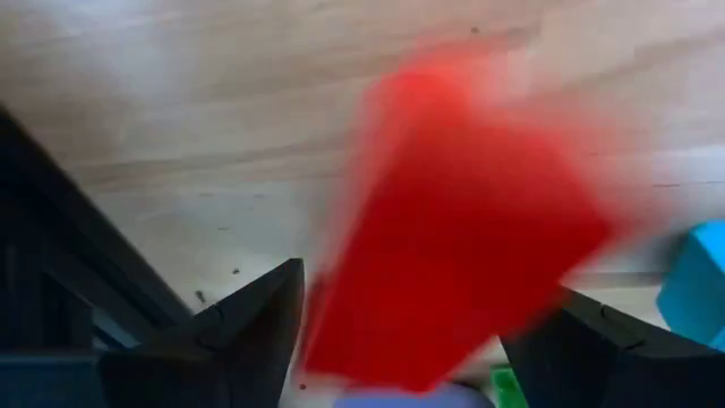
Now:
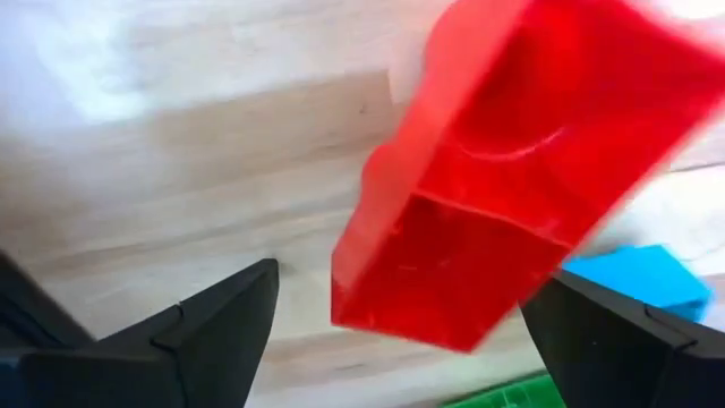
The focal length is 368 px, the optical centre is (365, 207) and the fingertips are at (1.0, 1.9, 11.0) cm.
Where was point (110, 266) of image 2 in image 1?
[159, 181]
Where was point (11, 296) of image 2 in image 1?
[60, 205]
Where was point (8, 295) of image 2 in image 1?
[57, 203]
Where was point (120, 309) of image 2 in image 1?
[171, 231]
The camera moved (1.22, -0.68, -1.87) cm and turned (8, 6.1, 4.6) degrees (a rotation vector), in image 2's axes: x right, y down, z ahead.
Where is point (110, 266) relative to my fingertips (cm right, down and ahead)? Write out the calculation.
In image 1: (159, 181)
Lens distortion: small, but there's too little parallax to triangulate reliably
Depth by eye ~ 10.9 cm
Right of the camera ~ -7.7 cm
Down from the camera ~ 1.8 cm
Offset = (right, down, depth) - fingertips = (-7.7, 1.8, 10.9) - (1.0, 1.9, 11.0) = (-8.7, -0.1, -0.1) cm
Between the fingers? no
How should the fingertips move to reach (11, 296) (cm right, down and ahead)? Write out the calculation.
In image 1: (60, 205)
Lens distortion: small
Corrected for the turn = (60, 205) rotated by (-8, -6.1, -4.6) degrees = (-15, 288)
Shift in x = -15 - 11 = -26 px
Pixels from centre = -15 - 365 = -380 px
Depth = (focal length * move right - pixels from centre * move ahead) / shift = (368 * 1.22 - (-380) * (-1.87)) / (-26) = (448.96 - 710.6) / (-26) = -261.64 / (-26) = 10.1 cm
Right of the camera = (x - centre x) * depth / focal length = (11 - 365) * 10.1 / 368 = -9.7 cm
Down from the camera = (y - centre y) * depth / focal length = (296 - 207) * 10.1 / 368 = 2.4 cm
Offset = (right, down, depth) - fingertips = (-9.7, 2.4, 10.1) - (1.0, 1.9, 11.0) = (-10.7, 0.5, -0.9) cm
Between the fingers? no
